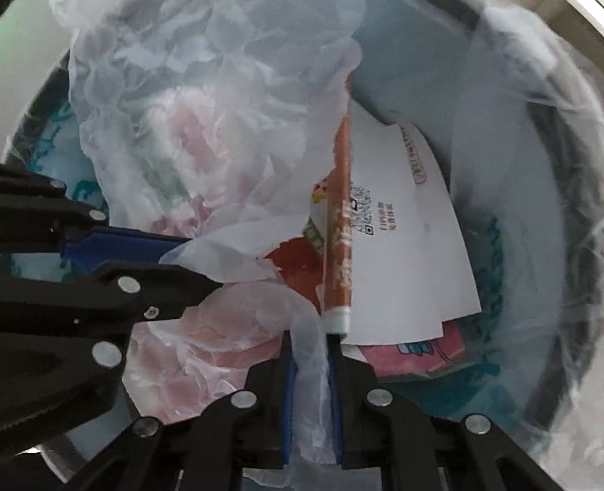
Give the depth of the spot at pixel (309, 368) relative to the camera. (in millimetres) About 88 millimetres
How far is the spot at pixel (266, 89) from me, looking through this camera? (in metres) About 0.140 metres
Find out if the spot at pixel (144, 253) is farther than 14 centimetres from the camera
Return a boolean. False
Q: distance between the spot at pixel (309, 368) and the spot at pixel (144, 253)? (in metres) About 0.075 metres
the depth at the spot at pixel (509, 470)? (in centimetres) About 4.4 centimetres
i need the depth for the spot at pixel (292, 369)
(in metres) About 0.087 metres
